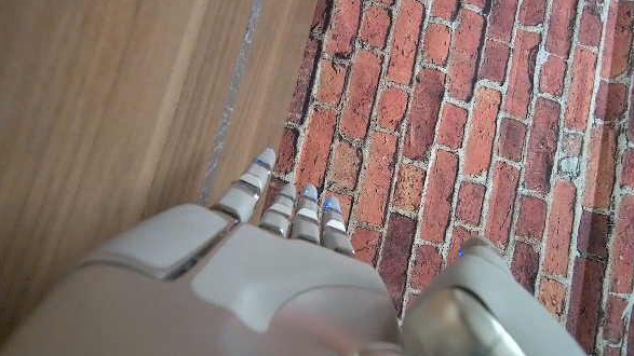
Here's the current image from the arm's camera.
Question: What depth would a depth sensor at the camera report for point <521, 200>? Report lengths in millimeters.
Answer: 487mm.

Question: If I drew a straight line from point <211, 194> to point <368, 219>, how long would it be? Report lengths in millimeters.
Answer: 326mm.

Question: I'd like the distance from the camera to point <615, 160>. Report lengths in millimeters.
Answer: 483mm.

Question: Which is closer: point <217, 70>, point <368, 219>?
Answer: Point <217, 70>.

